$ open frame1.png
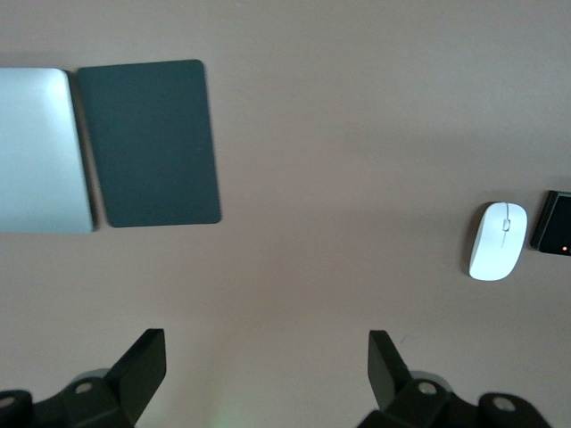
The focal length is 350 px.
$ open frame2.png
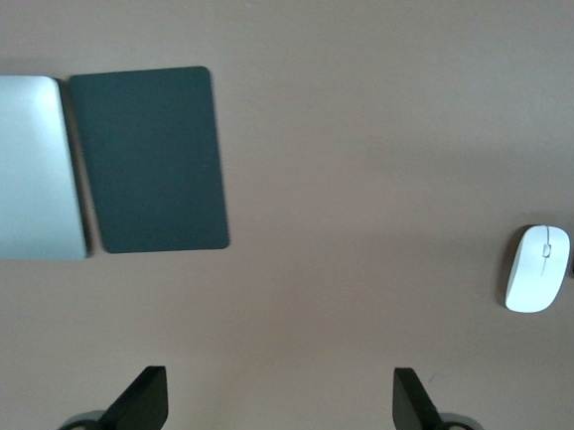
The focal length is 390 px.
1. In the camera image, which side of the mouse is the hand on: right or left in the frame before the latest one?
Left
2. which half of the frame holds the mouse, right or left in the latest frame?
Right
